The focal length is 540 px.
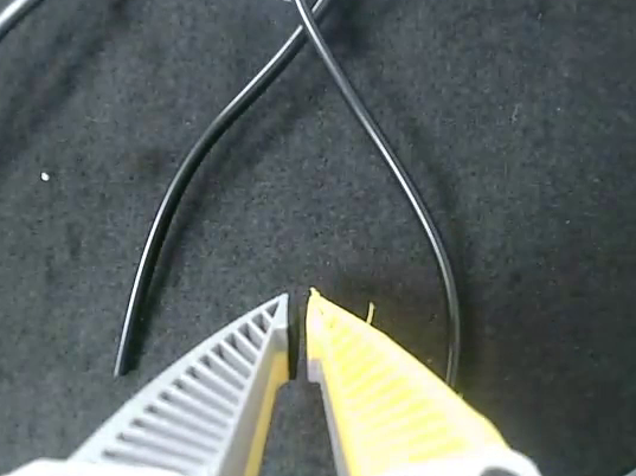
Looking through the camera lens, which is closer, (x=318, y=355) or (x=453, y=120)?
(x=318, y=355)

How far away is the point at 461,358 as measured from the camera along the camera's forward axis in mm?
132

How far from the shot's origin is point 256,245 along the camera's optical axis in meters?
0.140

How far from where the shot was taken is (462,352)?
132mm

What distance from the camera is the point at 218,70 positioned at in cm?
14.4

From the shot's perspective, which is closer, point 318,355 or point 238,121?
point 318,355

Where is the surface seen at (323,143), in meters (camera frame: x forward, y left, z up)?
(0.139, -0.002, 0.024)

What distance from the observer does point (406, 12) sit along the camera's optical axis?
138mm

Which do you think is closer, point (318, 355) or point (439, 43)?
point (318, 355)

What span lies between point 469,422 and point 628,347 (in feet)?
0.206

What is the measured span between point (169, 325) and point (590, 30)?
0.130 metres

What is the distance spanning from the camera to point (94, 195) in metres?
0.147

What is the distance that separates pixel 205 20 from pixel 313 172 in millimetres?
52

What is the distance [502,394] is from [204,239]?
0.275ft

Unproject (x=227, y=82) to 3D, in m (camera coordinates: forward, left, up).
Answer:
(0.144, 0.024, 0.042)

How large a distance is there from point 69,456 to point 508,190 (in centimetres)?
13.3

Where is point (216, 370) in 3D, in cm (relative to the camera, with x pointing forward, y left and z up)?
(10.1, 1.9, -2.4)

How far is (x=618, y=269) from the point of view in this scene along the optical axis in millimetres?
128

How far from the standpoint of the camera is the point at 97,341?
0.145m

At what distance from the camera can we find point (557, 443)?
12.8 cm

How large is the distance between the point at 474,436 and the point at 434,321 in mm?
51
